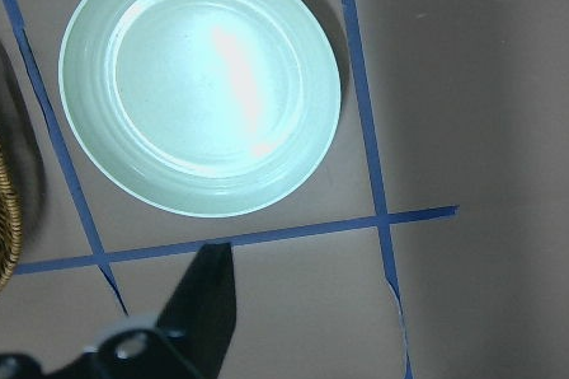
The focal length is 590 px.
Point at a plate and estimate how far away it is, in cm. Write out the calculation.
Location: (201, 89)
Opposite edges: (60, 84), (339, 84)
Apparent size = 339 − 60 = 279 px
Physical size ≈ 19.6 cm
Distance = focal length × physical size / apparent size = 590 × 19.6 / 279 = 41.4 cm
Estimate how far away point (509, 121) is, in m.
0.46
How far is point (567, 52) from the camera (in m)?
0.44
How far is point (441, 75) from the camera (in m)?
0.44
